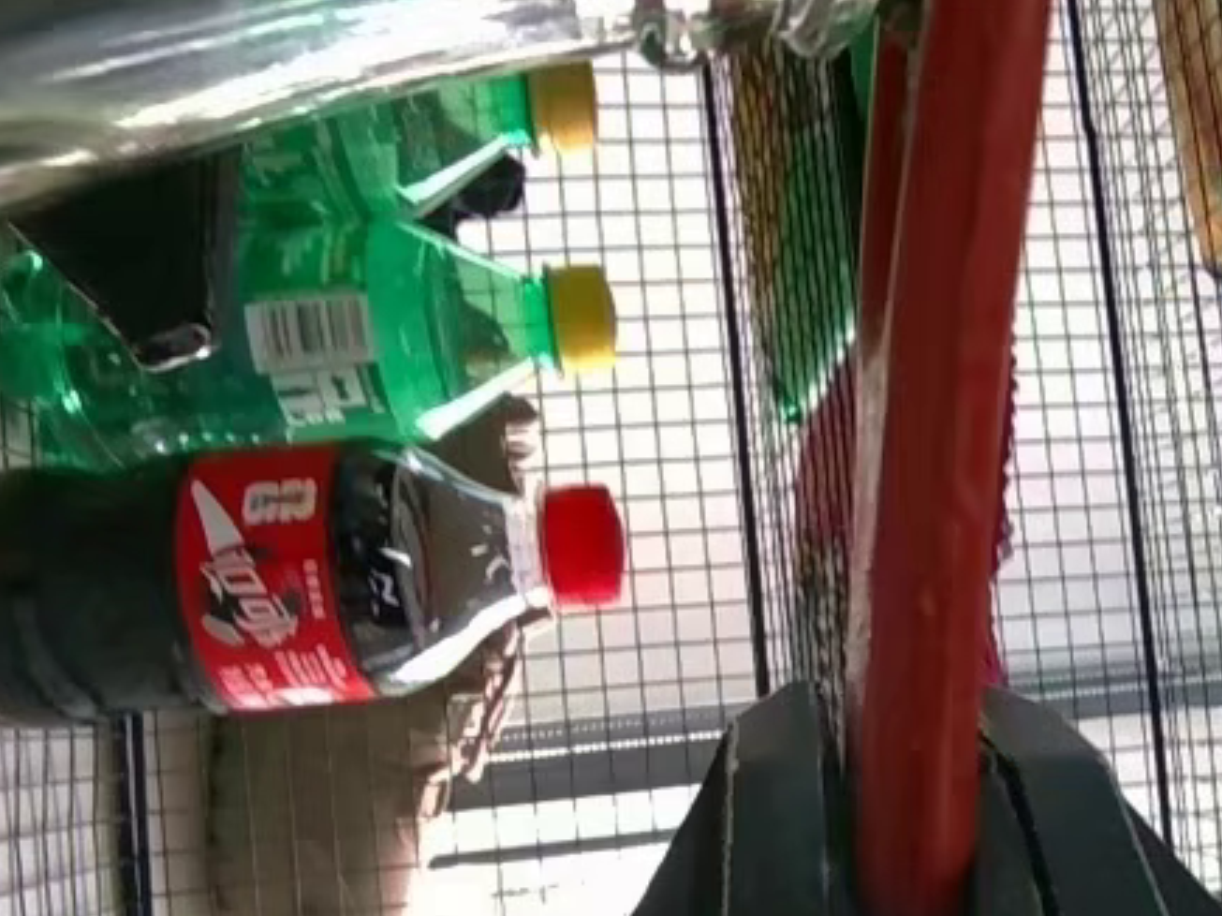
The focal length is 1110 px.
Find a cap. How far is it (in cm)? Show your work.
Position in the image: (582, 543)
Edges: (576, 488), (588, 605)
Size in the image = sqrt((588 - 576)^2 + (605 - 488)^2) = 118 px
True size ≈ 2.7 cm
Distance = focal length * true size / size in the image = 1110 * 2.7 / 118 = 25.4 cm
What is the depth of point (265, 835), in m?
0.374
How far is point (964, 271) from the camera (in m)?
0.061
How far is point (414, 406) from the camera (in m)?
0.286
